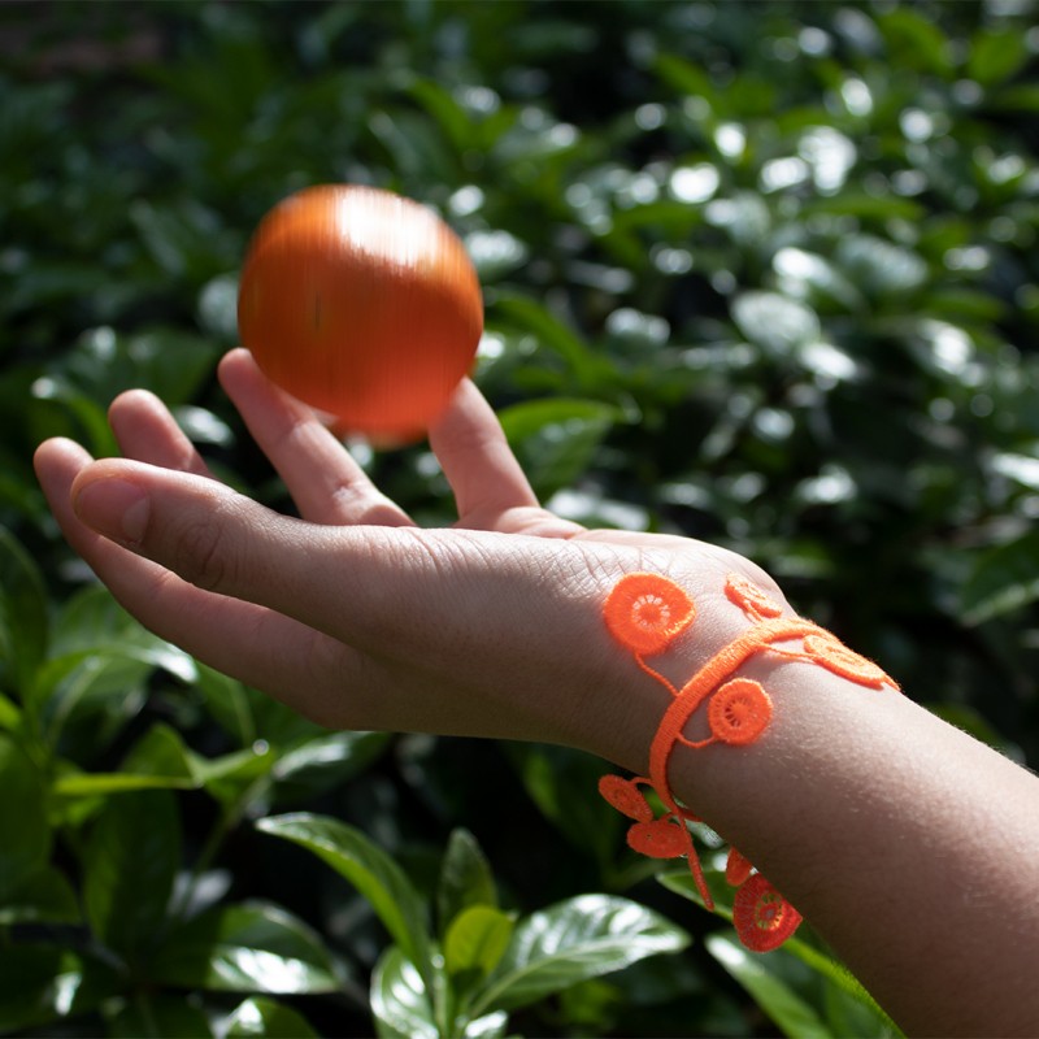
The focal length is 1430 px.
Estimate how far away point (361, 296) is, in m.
0.359
